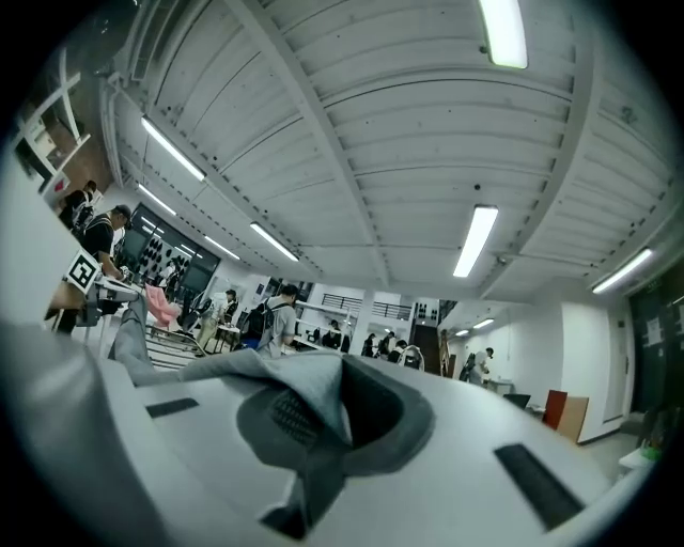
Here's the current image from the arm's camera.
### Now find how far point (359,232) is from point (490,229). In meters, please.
~1.74 metres

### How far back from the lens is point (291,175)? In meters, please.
~1.74 metres

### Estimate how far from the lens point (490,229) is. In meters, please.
~1.09 metres

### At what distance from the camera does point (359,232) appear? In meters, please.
~2.46 metres

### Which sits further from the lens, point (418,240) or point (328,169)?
point (418,240)

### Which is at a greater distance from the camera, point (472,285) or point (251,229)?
point (251,229)

